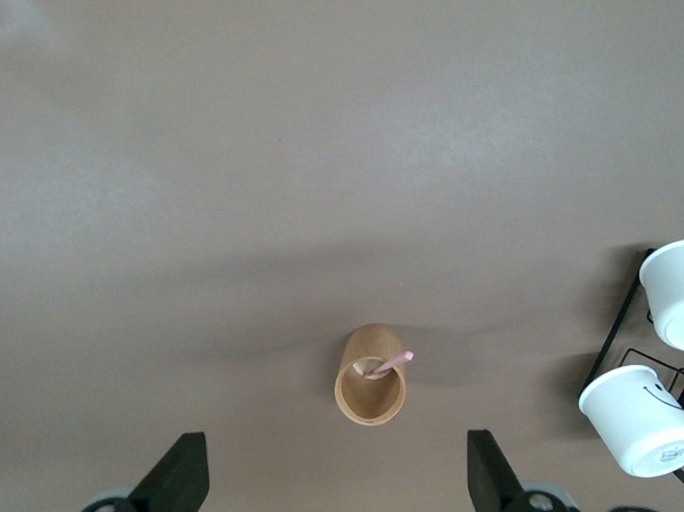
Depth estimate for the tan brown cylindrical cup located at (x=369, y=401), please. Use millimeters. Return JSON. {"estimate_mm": 541}
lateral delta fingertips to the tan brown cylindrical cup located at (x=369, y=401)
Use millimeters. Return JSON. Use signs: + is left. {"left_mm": -16}
